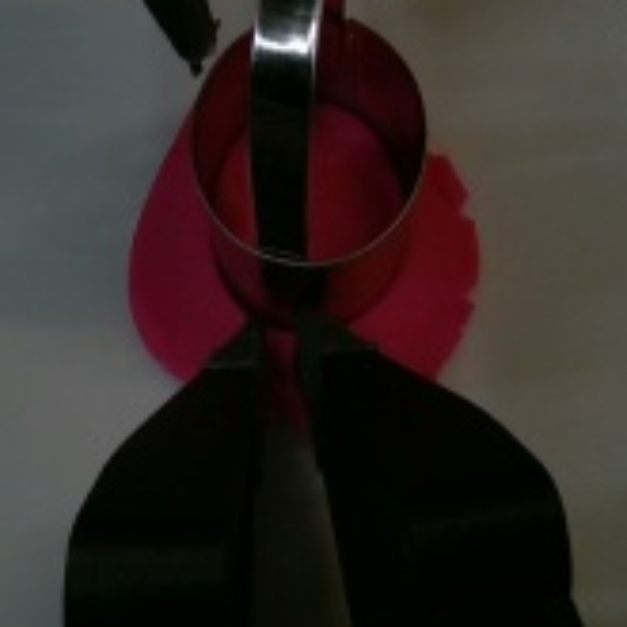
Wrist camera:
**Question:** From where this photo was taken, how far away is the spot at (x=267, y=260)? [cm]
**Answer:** Somewhere near 12.3 cm.

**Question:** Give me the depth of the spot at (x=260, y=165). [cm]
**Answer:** The spot at (x=260, y=165) sits about 11.4 cm away.

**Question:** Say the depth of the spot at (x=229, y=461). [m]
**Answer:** About 0.087 m from the camera.

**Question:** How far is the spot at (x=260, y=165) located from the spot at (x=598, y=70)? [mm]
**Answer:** The distance is about 123 mm.

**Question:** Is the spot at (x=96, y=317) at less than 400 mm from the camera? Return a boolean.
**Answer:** True

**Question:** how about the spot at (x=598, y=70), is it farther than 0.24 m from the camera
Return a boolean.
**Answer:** False

